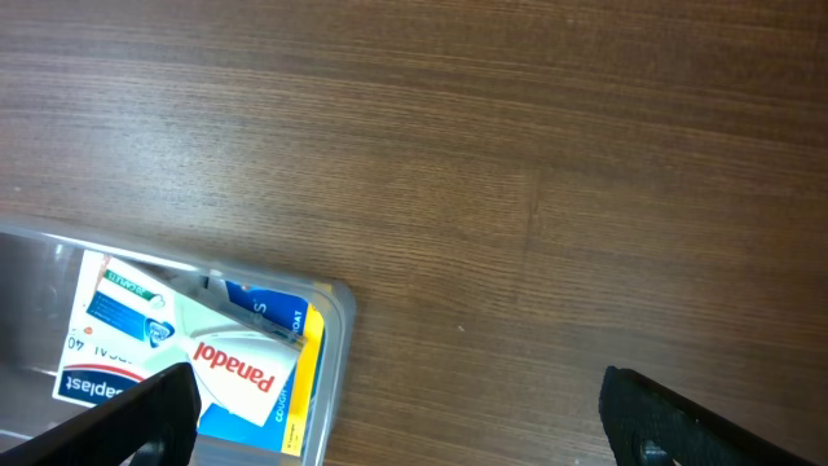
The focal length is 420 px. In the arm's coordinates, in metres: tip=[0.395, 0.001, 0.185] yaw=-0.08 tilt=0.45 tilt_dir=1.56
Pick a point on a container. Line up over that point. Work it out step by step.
Container: at (44, 244)
Spot straight below the gripper: (420, 287)
Gap right in the image ≈ -0.280 m
Gap up in the image ≈ 0.029 m
Image right, in the arm's axes = (cos(yaw), sin(yaw)) = (cos(-0.08), sin(-0.08)) = (0.997, -0.080)
Image up, in the arm's axes = (-sin(yaw), cos(yaw)) = (0.080, 0.997)
Move = gap right * image right + gap up * image up = -0.280 * (0.997, -0.080) + 0.029 * (0.080, 0.997) = (-0.277, 0.051) m
Goal = tip + move = (0.395, 0.001) + (-0.277, 0.051) = (0.118, 0.052) m
Distance to move = sqrt((-0.277)^2 + 0.051^2) = 0.282 m
Lined up before moving (within 0.02 m)? 0.282 >= 0.02, so no
